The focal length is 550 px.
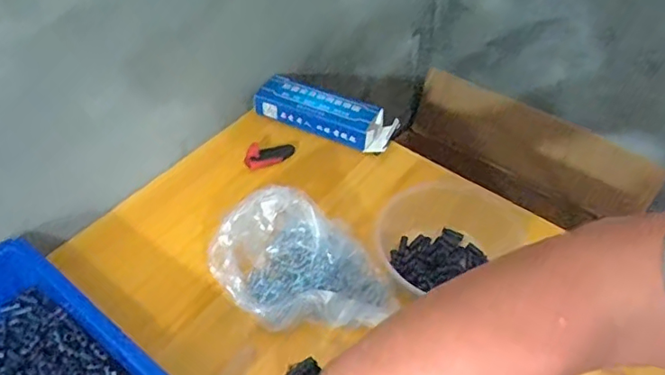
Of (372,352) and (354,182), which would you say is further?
(354,182)

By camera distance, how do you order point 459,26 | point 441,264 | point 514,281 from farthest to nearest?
point 459,26, point 441,264, point 514,281

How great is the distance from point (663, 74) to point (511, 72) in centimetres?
27.6

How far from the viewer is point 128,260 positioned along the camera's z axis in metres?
0.559

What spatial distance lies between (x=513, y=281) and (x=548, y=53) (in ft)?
2.357

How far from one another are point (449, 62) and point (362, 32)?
17.3 centimetres

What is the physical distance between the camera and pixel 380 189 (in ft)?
2.142

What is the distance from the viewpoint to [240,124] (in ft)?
2.241

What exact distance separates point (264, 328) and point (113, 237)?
19.3 centimetres

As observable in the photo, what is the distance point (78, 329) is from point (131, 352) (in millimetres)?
84

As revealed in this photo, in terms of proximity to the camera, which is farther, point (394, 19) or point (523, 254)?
point (394, 19)

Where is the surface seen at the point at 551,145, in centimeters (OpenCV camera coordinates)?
(36.4, -7.0, 92.1)

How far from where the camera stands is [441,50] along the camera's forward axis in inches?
39.71

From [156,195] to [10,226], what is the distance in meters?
0.148

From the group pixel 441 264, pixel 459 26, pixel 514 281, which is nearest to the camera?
pixel 514 281

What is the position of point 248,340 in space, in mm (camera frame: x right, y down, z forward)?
(-76, 138, 501)

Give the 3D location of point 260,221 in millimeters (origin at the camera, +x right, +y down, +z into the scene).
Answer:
(-68, 32, 521)

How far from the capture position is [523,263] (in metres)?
0.296

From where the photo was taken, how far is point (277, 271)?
0.549 m

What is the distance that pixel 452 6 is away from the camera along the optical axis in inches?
34.85

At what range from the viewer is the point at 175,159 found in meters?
0.654

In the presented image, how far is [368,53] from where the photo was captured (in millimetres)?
1072

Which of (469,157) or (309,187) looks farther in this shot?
(469,157)
